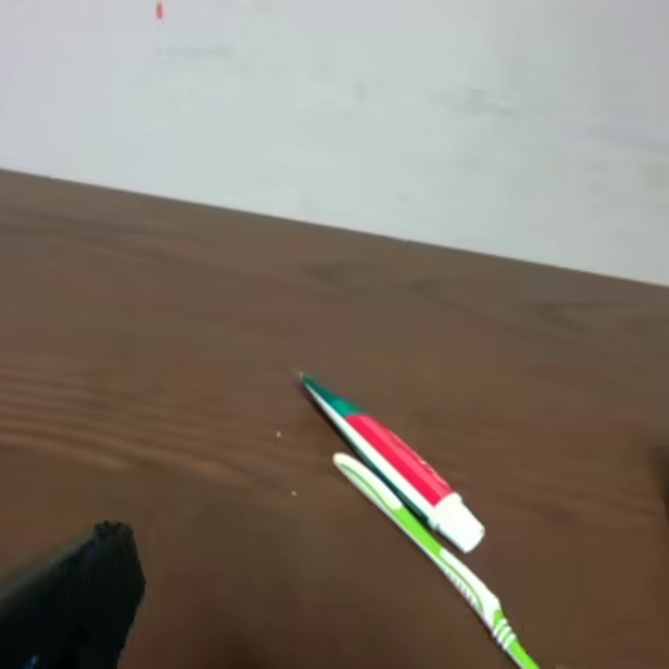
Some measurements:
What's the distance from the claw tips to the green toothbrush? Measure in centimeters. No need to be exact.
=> 20 cm.
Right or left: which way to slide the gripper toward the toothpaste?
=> Left.
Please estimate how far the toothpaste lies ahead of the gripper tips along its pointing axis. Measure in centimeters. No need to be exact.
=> 19 cm.
